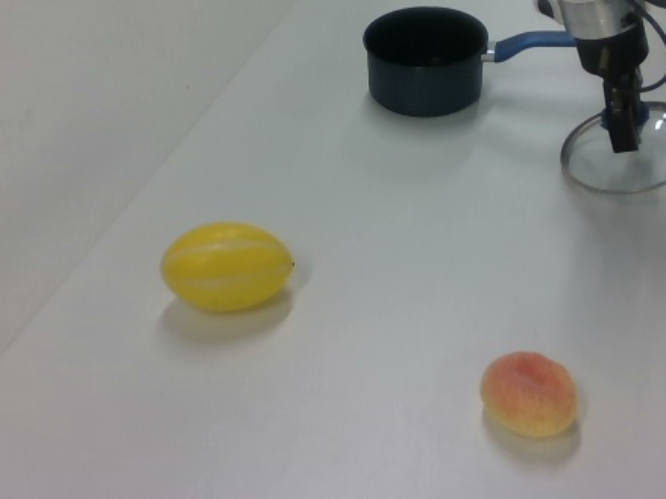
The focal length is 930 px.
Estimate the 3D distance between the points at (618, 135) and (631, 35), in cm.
12.3
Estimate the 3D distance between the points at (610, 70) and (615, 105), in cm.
3.9
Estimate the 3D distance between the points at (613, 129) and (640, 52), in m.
0.091
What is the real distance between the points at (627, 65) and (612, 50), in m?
0.027
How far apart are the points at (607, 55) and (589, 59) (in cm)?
2.3
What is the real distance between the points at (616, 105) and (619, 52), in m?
0.060
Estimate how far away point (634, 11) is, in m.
0.978
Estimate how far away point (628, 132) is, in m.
1.051
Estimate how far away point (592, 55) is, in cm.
101.7
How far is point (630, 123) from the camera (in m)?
1.025
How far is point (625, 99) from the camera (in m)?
1.038
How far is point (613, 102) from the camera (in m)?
1.026
